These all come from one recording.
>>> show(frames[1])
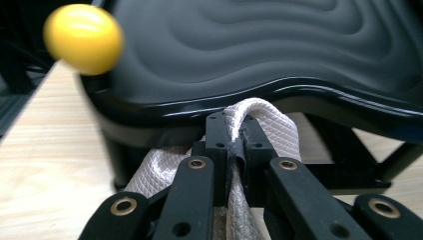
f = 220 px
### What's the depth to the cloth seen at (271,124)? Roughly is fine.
109 mm

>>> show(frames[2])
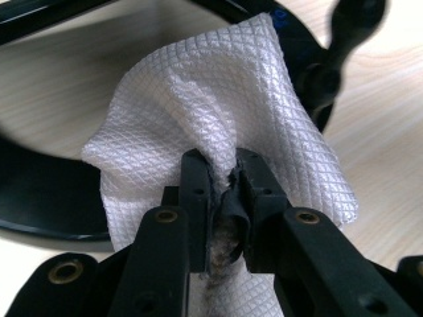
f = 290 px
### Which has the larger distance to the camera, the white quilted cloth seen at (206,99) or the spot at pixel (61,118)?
the spot at pixel (61,118)

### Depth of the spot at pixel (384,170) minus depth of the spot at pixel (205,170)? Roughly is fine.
78 mm

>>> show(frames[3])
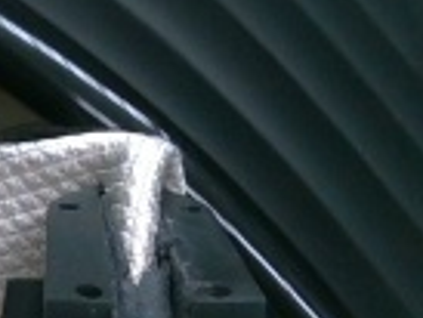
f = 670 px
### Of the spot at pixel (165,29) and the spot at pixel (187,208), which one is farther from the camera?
the spot at pixel (165,29)

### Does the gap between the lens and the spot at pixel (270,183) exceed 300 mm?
no

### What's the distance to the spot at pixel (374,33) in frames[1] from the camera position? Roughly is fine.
178 mm

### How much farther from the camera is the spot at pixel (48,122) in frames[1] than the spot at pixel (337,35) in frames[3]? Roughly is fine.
74 mm

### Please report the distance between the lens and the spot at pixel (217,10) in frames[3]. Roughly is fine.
148 mm

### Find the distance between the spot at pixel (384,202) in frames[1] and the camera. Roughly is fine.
58 mm

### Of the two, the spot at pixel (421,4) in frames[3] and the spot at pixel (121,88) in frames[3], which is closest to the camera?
the spot at pixel (121,88) in frames[3]

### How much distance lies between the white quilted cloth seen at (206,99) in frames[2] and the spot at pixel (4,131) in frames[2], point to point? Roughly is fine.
129 mm

